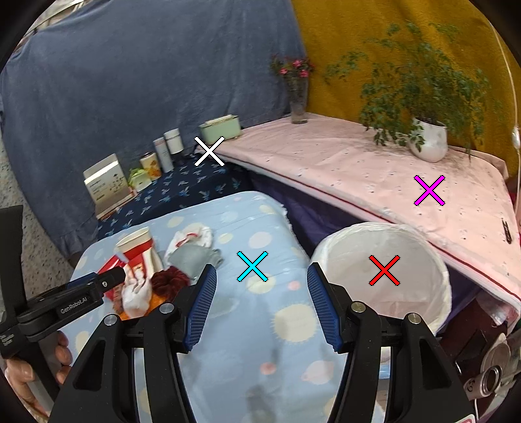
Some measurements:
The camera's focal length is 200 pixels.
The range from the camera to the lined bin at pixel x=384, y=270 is 38.9cm.
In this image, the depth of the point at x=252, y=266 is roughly 35.9cm.
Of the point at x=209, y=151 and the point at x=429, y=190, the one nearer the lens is the point at x=429, y=190.
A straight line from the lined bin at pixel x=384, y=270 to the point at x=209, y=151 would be 88.6cm long.
